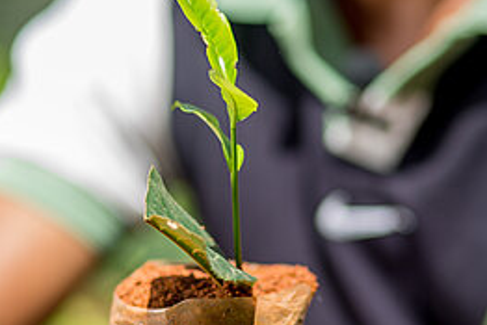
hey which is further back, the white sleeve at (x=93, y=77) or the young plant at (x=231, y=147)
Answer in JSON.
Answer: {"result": "white sleeve"}
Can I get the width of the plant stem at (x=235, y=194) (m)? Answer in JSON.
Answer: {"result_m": 0.003}
